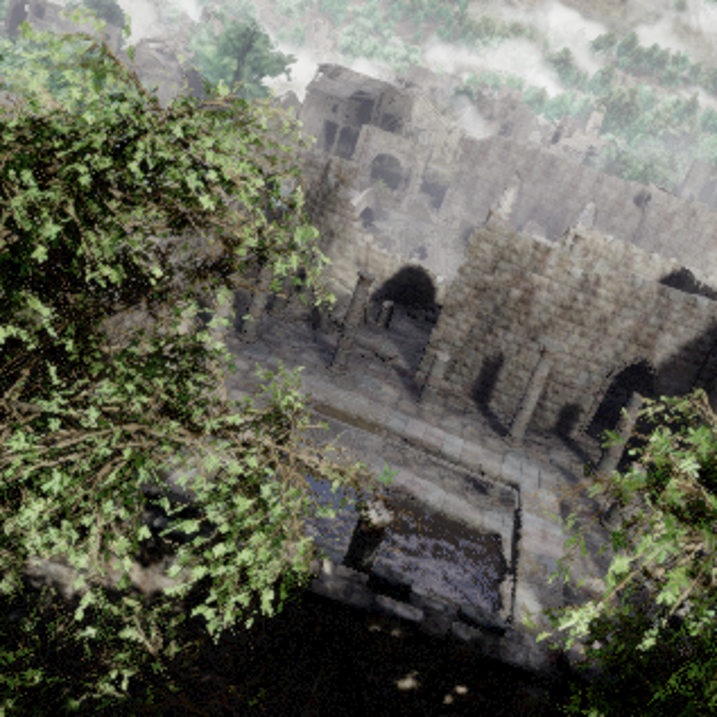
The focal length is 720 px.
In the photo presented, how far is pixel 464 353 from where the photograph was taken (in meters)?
28.6

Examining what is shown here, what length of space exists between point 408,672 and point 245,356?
1757 cm

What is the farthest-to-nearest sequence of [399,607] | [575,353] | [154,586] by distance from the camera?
[575,353] → [154,586] → [399,607]

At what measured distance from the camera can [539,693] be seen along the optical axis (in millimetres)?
9054

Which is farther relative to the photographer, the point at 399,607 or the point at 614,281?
the point at 614,281

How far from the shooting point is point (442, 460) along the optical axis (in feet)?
77.4

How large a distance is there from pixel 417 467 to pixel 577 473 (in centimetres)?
647

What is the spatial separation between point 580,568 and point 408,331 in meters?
16.2

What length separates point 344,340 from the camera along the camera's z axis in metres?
26.3

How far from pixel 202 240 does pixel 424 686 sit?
19928 millimetres

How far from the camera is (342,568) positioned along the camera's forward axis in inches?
392

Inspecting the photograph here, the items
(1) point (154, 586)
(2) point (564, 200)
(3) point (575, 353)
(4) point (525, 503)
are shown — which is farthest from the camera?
(2) point (564, 200)

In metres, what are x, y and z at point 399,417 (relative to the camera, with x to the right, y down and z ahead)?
(1.45, 1.93, 24.45)

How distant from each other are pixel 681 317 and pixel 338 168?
2638cm

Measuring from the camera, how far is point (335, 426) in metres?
23.9

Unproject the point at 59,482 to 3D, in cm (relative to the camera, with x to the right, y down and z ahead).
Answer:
(-211, 87, 553)

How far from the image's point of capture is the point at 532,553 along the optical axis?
19367mm

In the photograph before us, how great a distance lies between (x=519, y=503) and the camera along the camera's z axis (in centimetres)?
2195

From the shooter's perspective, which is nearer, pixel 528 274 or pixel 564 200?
pixel 528 274

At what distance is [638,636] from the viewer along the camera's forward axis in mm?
4927

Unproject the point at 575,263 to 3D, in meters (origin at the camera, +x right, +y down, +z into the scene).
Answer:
(8.24, -3.60, 26.43)

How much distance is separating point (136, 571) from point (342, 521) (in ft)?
32.4

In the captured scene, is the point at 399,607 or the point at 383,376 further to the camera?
the point at 383,376
